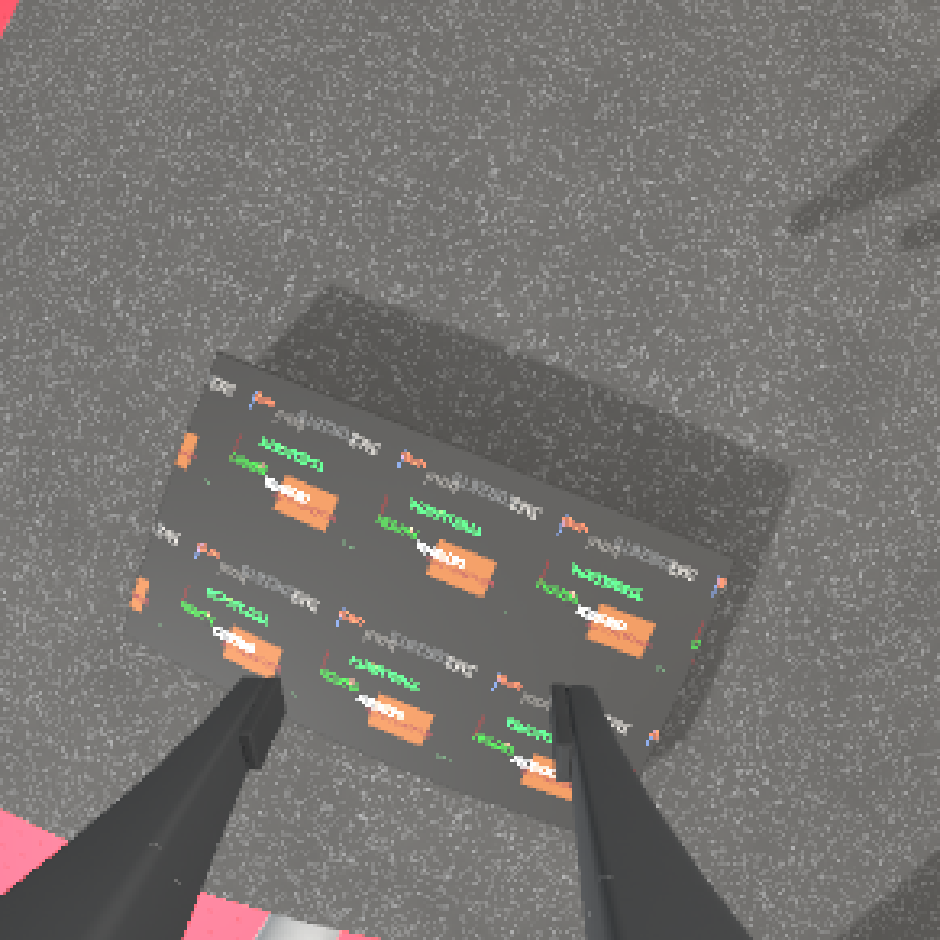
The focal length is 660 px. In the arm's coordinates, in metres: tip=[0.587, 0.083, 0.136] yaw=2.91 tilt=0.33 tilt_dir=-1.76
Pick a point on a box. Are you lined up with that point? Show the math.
Box: at (415, 589)
Where the gripper would land: (462, 597)
Error right in the picture ~ -0.016 m
Error up in the picture ~ 0.002 m
Picture right, in the arm's axes = (cos(yaw), sin(yaw)) = (cos(2.91), sin(2.91)) = (-0.973, 0.230)
Picture up, in the arm's axes = (-sin(yaw), cos(yaw)) = (-0.230, -0.973)
Move = error right * picture right + error up * picture up = -0.016 * (-0.973, 0.230) + 0.002 * (-0.230, -0.973) = (0.015, -0.006) m
Goal = tip + move = (0.587, 0.083) + (0.015, -0.006) = (0.602, 0.077) m
Length of the move = sqrt(0.015**2 + (-0.006)**2) = 0.016 m
Lined up (within 0.02 m)? 0.016 < 0.02, so yes
